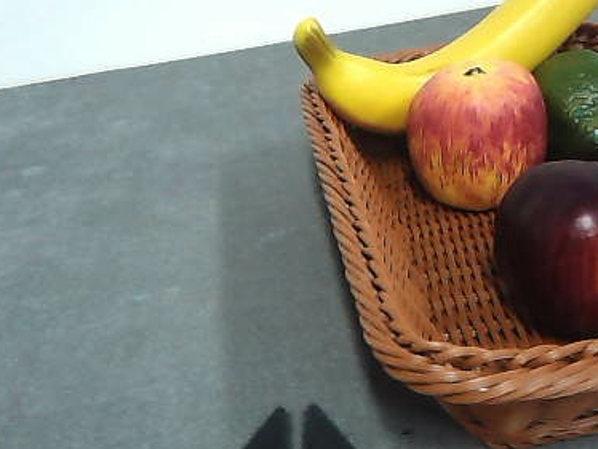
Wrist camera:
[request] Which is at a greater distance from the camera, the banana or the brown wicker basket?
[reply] the banana
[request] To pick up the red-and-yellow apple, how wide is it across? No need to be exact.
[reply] approx. 68 mm
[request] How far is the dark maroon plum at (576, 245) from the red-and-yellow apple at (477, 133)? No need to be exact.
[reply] approx. 98 mm
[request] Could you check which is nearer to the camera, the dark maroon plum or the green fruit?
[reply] the dark maroon plum
